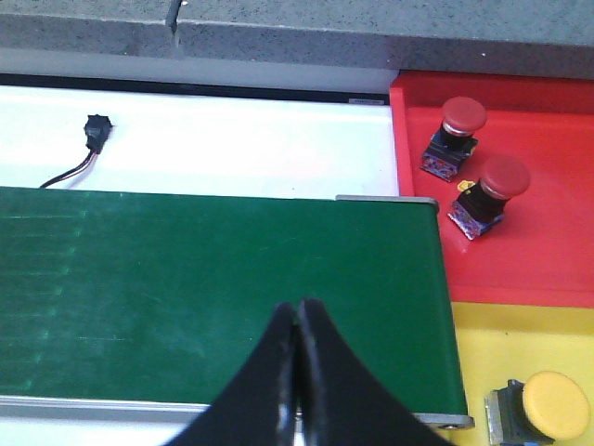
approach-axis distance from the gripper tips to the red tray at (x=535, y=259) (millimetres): 261
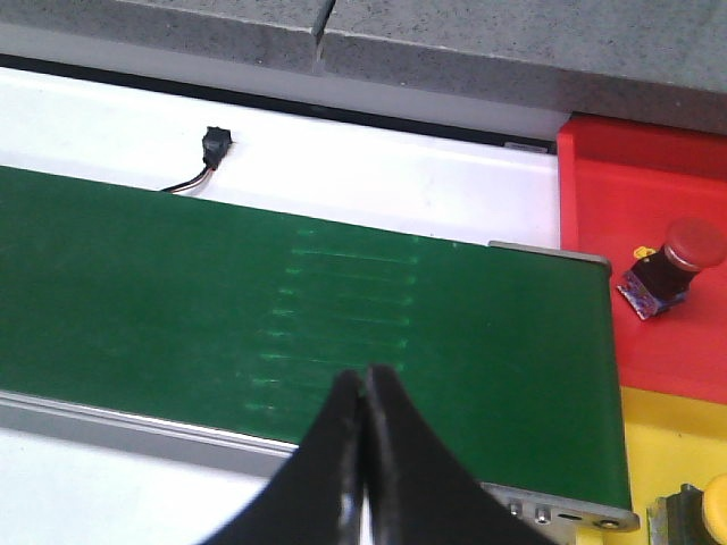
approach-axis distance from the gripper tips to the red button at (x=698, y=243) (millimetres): 246
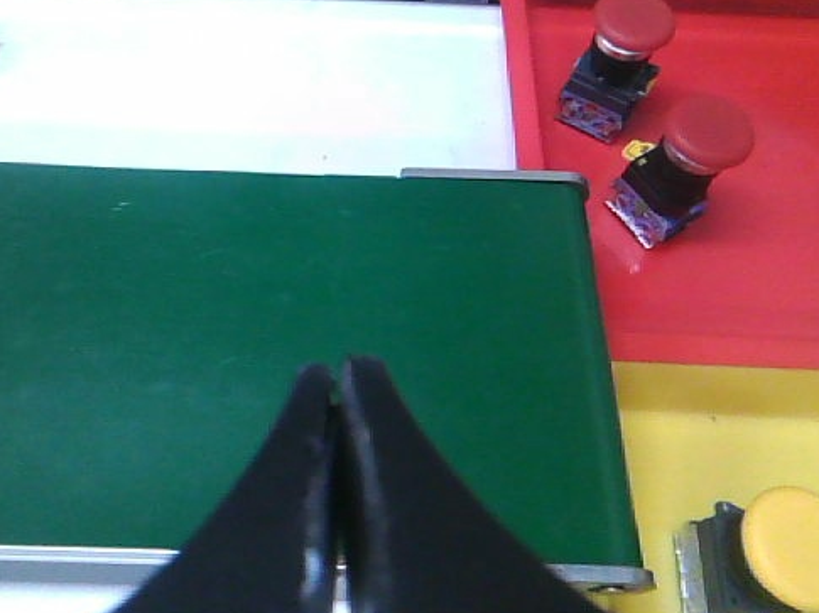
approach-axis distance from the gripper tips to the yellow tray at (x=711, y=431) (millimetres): 207
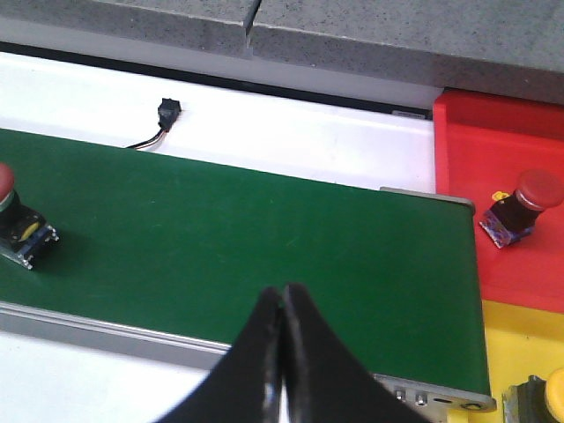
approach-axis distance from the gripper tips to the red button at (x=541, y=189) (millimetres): 246
